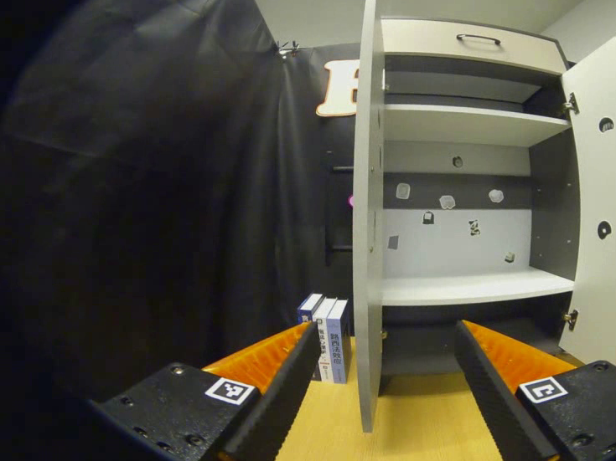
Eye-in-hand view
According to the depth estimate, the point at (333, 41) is 92 centimetres from the camera.
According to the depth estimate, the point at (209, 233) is 70 centimetres from the camera.
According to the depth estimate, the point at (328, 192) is 96 centimetres from the camera.
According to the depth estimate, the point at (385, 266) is 80 centimetres from the camera.
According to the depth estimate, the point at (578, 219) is 36 centimetres from the camera.
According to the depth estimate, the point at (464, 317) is 73 centimetres from the camera.
